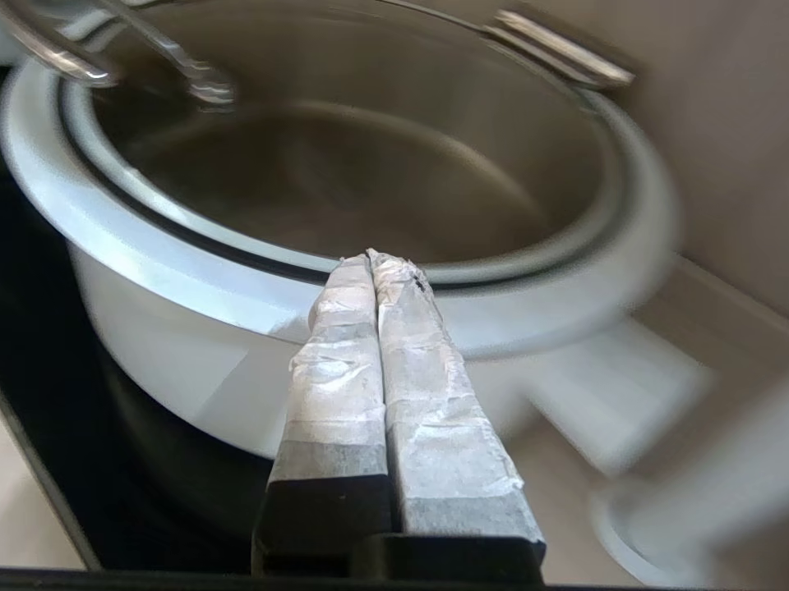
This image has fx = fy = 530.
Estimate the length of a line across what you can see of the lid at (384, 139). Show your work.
Real size ≈ 28.4 cm
Edges: (62, 116), (618, 157)
Apparent size = √((618 − 62)² + (157 − 116)²) = 558 px
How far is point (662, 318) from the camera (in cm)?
39.5
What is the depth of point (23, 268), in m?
0.334
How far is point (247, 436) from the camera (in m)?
0.245
